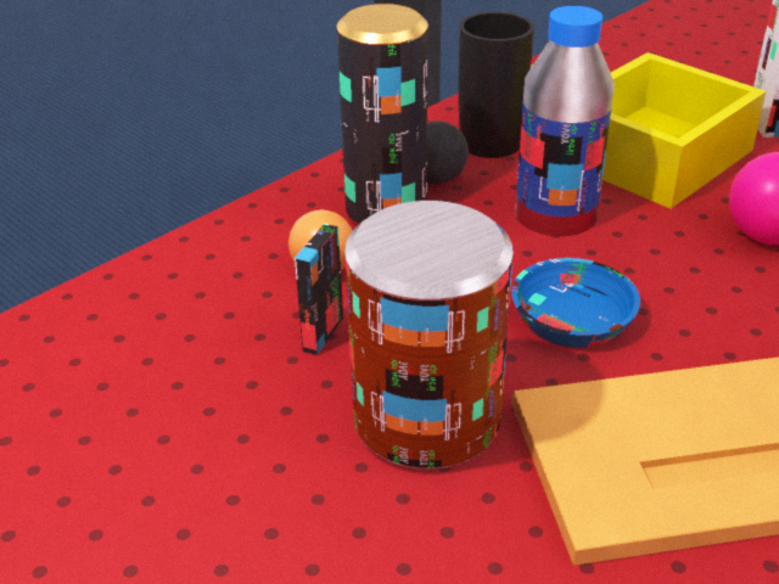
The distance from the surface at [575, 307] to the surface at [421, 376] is 6.6 in.
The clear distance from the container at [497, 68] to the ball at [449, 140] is 0.8 in.
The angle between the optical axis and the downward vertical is 53°.
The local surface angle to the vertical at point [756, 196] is 24°.
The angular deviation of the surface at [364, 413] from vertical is 0°.
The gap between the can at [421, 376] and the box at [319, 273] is 1.6 in.
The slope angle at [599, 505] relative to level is 0°.
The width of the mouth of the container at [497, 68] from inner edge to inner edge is 1.8 in.
